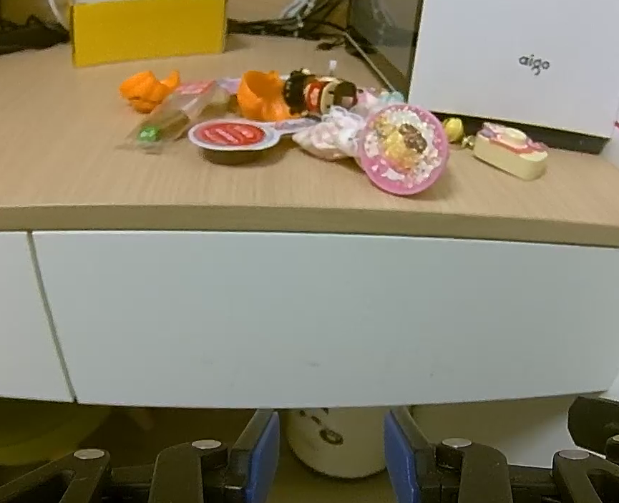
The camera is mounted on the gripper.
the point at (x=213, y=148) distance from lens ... 0.33 m
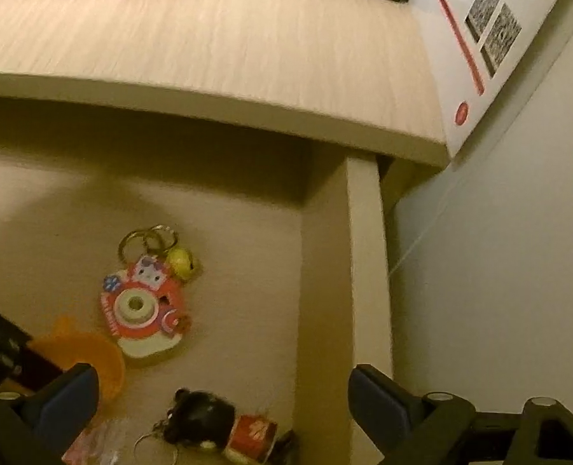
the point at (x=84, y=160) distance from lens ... 0.29 m
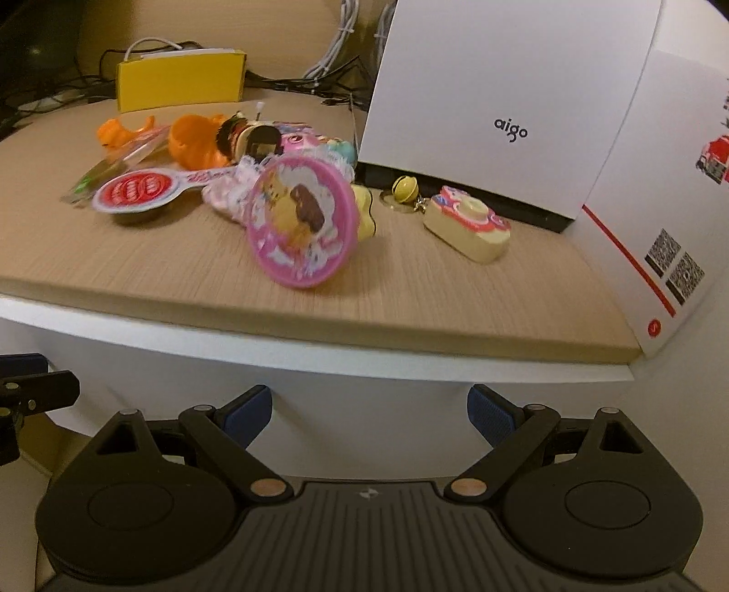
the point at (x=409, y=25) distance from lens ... 0.16 m
